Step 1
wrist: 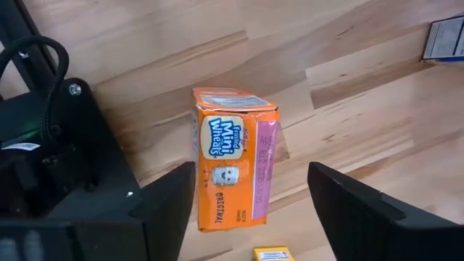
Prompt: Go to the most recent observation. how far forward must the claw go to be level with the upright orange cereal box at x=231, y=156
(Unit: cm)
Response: Approx. 1.1 cm.

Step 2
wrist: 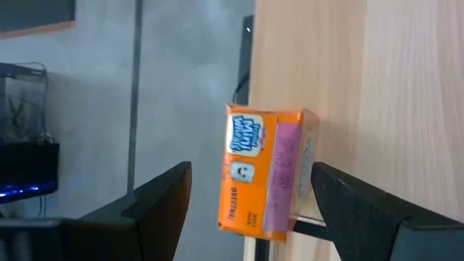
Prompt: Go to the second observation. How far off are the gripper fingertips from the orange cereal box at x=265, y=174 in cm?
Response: About 0.8 cm straight-line.

